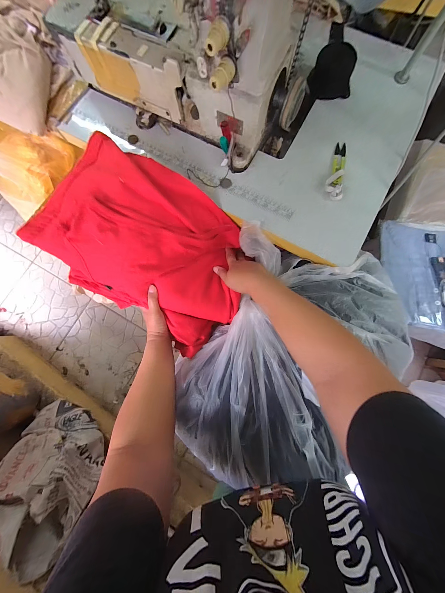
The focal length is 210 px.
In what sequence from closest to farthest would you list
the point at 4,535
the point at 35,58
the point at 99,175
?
the point at 99,175, the point at 35,58, the point at 4,535

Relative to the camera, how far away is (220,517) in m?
0.221

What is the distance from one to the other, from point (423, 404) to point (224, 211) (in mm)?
403

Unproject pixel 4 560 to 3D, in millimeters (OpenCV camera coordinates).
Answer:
(-579, 703, 548)

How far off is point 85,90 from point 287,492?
82.9cm

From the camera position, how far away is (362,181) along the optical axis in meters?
0.415

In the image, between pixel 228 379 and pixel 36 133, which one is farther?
pixel 36 133

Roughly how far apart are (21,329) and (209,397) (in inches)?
51.66

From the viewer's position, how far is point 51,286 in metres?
1.171

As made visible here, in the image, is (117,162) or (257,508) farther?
(117,162)

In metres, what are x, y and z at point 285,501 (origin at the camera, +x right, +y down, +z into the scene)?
(0.071, 0.229, 0.230)

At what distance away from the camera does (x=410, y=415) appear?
0.629 feet

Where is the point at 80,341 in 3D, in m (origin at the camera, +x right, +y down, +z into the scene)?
(-0.766, 0.244, 1.109)

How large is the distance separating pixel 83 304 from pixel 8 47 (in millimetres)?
974

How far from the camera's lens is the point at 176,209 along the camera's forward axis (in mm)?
383

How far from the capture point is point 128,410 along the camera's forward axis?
32.6 cm

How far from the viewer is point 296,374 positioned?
0.342 metres

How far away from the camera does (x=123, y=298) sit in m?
0.444

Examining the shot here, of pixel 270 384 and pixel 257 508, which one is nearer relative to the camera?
pixel 257 508

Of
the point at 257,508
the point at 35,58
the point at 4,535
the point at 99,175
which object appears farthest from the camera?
the point at 4,535

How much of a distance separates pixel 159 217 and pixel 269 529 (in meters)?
0.441

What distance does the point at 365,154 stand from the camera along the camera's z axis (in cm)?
42.8

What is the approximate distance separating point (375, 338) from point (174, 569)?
38.3cm
